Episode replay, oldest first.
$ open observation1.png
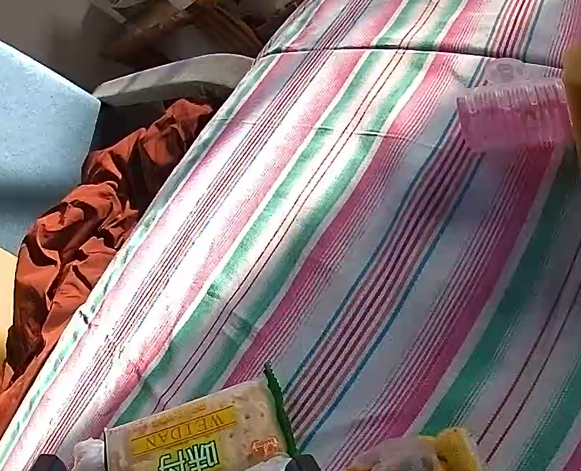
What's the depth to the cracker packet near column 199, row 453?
Looks like 191 mm.
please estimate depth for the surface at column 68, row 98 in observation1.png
Somewhere near 816 mm.
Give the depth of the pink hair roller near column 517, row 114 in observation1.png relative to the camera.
Somewhere near 204 mm.
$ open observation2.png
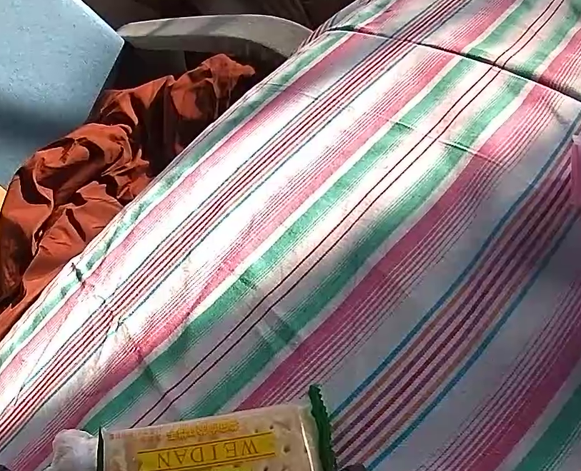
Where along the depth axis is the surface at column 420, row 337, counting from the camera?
Looks like 196 mm.
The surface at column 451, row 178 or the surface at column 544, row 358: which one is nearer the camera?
It looks like the surface at column 544, row 358 is nearer.
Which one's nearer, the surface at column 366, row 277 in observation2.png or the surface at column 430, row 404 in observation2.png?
It's the surface at column 430, row 404 in observation2.png.
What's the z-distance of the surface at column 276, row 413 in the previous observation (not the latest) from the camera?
206 mm.
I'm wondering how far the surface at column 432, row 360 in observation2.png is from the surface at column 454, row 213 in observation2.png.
Estimated: 86 mm.
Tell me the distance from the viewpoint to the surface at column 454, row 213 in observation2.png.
Around 233 mm.
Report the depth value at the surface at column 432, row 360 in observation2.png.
The camera is 187 mm from the surface at column 432, row 360 in observation2.png.
